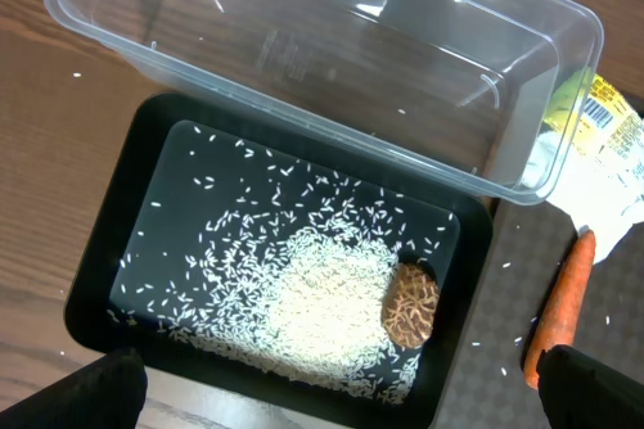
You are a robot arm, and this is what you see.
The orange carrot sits 332mm from the camera.
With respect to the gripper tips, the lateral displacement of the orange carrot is 172mm to the right.
